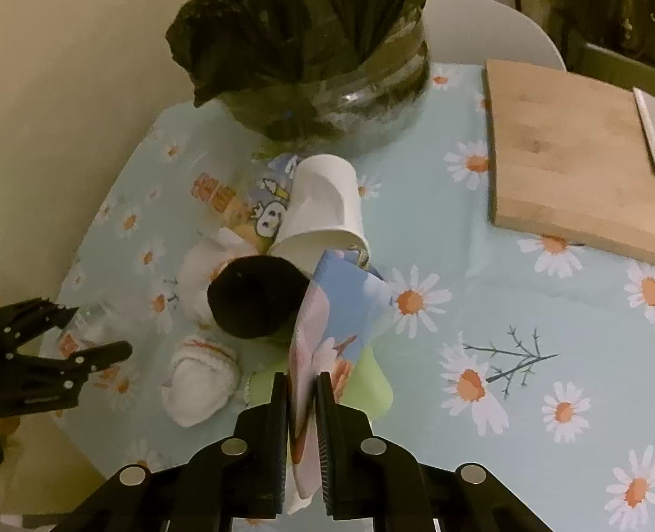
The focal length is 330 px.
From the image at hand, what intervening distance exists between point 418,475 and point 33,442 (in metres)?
0.663

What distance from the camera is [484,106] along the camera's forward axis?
0.994 feet

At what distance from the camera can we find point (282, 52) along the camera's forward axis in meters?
0.197

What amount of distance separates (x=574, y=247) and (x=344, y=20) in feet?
0.779

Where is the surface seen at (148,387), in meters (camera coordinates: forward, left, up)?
(0.274, 0.175, -0.117)

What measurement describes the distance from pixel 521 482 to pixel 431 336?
0.409ft

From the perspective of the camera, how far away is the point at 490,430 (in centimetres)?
17.8

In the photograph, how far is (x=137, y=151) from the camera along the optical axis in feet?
1.704

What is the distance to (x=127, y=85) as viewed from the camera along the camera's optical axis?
514 mm

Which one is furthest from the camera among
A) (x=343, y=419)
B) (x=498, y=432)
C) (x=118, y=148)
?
(x=118, y=148)

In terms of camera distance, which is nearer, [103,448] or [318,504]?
[318,504]

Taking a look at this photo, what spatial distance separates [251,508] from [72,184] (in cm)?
62.4

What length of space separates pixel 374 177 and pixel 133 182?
1.313 ft

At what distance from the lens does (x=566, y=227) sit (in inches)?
8.09

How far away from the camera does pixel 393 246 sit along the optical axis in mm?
262

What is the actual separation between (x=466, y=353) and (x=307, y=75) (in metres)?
0.227

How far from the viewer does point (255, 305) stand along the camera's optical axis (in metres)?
0.194

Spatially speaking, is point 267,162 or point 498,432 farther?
point 267,162

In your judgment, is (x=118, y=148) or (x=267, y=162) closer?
(x=267, y=162)

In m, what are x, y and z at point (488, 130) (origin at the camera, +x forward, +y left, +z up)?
(0.286, -0.163, 0.139)

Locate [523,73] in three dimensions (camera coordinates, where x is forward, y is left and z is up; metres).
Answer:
(0.288, -0.233, 0.231)

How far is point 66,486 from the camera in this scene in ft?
1.259

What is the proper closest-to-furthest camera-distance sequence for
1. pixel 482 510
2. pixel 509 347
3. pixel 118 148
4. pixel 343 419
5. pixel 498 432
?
pixel 482 510 → pixel 343 419 → pixel 498 432 → pixel 509 347 → pixel 118 148
